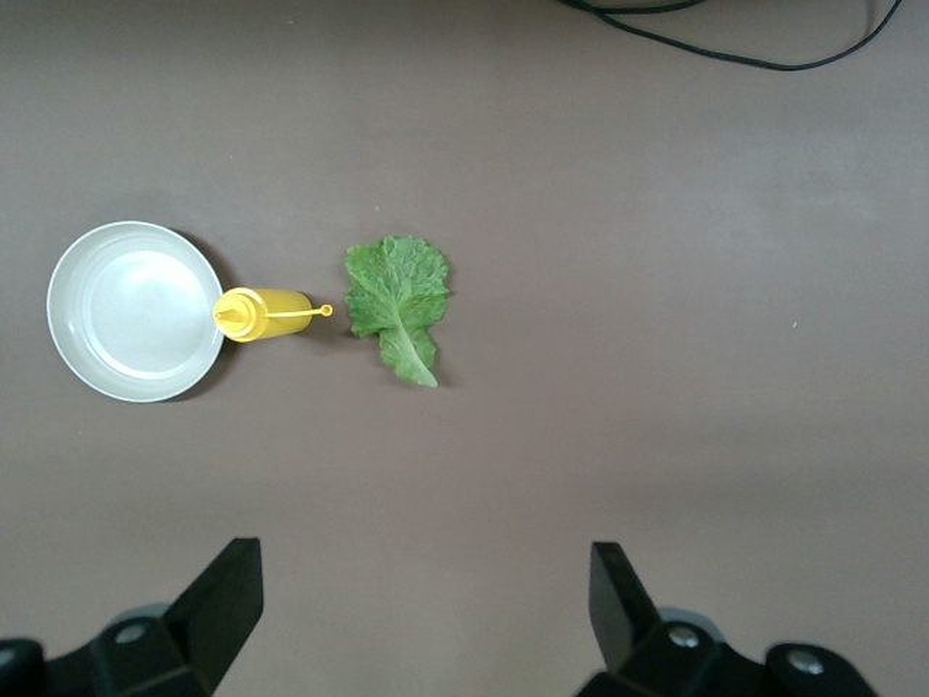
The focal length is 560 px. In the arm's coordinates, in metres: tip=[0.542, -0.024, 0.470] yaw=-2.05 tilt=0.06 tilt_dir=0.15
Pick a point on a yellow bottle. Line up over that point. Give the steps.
Yellow bottle: at (247, 312)
Going straight down, the gripper lands at: (468, 374)
Error right in the image ≈ -0.184 m
Error up in the image ≈ 0.071 m
Image right, in the arm's axes = (cos(yaw), sin(yaw)) = (cos(-2.05), sin(-2.05)) = (-0.461, -0.887)
Image up, in the arm's axes = (-sin(yaw), cos(yaw)) = (0.887, -0.461)
Move = error right · image right + error up · image up = -0.184 · (-0.461, -0.887) + 0.071 · (0.887, -0.461) = (0.148, 0.130) m
Target = tip + move = (0.542, -0.024) + (0.148, 0.130) = (0.690, 0.106) m
Length of the move = √(0.148² + 0.130²) = 0.197 m
Lined up before moving (within 0.02 m)? 0.197 ≥ 0.02, so no
